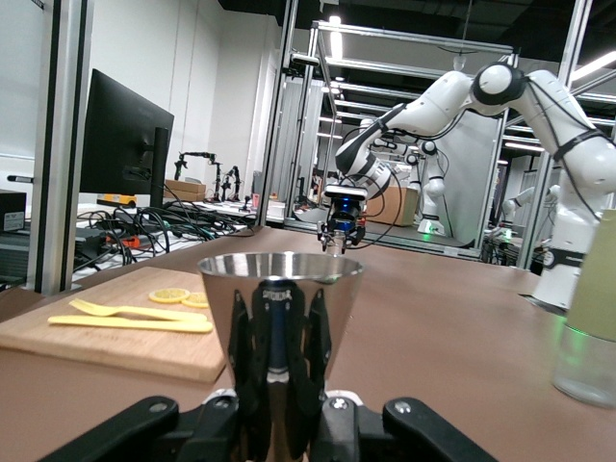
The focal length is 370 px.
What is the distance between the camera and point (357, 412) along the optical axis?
112 mm

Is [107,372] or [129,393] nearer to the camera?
[129,393]

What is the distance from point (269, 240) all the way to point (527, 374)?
3.247 feet

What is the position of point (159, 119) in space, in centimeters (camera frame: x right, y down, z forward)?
(-54.5, -41.2, 132.6)

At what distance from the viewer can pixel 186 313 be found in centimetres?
47.4

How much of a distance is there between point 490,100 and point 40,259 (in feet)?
3.08

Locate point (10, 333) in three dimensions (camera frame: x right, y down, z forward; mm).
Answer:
(-308, 101, 378)

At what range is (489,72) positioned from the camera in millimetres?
862

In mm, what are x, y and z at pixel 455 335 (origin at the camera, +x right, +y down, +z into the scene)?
(241, 168, 621)

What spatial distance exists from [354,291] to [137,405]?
7.6 centimetres

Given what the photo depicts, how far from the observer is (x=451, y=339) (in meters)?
0.60

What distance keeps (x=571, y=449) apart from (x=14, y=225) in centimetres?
84.5

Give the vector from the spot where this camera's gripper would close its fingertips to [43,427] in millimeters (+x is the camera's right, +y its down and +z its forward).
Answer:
(-192, 83, 115)

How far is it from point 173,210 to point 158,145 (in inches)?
11.68

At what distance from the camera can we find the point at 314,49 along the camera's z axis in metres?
2.13

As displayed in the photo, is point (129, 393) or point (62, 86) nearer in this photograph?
point (129, 393)

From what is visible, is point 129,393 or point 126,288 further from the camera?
point 126,288

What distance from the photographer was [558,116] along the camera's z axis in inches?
32.21

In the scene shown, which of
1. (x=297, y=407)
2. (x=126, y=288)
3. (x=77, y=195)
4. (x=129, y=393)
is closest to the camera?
(x=297, y=407)

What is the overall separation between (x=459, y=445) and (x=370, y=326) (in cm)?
51.7

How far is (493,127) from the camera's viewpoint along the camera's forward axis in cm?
227.5

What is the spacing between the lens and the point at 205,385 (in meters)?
0.36

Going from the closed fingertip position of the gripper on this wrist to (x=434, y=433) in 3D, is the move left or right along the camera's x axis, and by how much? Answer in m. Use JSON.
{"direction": "right", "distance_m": 0.044}

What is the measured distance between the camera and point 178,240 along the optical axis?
1.13 m

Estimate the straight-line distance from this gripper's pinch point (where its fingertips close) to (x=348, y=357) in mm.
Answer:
335

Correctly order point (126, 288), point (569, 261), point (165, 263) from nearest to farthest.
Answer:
point (126, 288) → point (165, 263) → point (569, 261)

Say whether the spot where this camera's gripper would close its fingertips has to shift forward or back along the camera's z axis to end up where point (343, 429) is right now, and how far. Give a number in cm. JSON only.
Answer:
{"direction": "back", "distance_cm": 6.6}
